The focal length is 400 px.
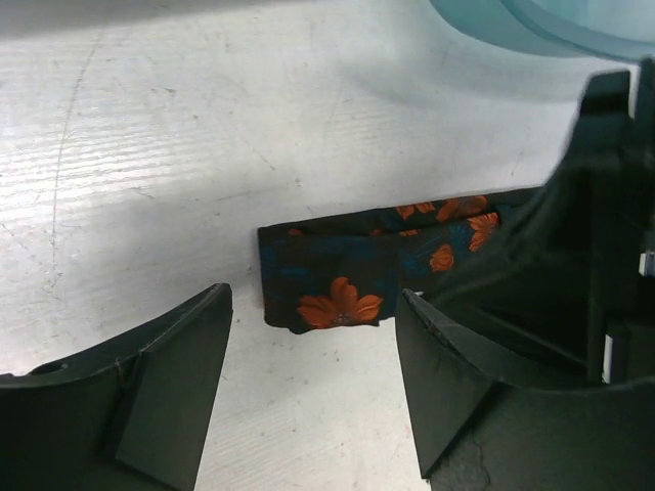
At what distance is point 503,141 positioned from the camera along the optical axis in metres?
0.297

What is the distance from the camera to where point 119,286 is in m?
0.199

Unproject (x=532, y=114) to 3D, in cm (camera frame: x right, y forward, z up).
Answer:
(15.9, 30.7, 10.5)

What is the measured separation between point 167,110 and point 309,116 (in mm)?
77

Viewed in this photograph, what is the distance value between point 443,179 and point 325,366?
14.9cm

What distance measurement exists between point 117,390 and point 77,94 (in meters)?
0.167

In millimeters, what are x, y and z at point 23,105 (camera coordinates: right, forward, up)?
(-133, 175, 63)

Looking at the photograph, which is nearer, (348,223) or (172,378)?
(172,378)

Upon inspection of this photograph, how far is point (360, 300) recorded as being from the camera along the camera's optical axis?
0.683 feet

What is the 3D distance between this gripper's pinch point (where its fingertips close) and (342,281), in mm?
58

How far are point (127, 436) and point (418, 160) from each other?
9.29 inches

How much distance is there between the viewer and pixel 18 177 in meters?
0.177

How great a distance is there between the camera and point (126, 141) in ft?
0.636

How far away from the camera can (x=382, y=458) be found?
28.2 cm

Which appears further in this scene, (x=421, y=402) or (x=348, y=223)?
(x=348, y=223)

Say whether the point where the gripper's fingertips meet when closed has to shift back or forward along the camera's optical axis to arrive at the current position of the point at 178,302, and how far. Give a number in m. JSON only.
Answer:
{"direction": "forward", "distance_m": 0.063}

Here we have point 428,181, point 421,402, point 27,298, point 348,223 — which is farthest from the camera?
point 428,181

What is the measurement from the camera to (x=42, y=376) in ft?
0.220

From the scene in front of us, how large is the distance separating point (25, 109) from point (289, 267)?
0.137 metres

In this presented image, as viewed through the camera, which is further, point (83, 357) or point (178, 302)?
point (178, 302)

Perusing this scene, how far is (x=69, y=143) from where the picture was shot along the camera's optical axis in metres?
0.184

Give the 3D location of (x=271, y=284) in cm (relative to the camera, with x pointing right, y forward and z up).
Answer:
(-2.7, 20.5, -1.8)

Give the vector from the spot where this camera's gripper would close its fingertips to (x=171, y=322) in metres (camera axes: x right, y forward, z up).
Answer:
(-0.035, -0.045, -0.002)

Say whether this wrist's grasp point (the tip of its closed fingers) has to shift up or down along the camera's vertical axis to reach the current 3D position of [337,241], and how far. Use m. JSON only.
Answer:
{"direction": "up", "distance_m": 0.021}

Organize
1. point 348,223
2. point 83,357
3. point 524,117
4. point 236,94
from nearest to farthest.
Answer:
1. point 83,357
2. point 236,94
3. point 348,223
4. point 524,117

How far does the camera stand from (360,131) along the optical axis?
0.809 feet

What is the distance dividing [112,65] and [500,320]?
20.7 centimetres
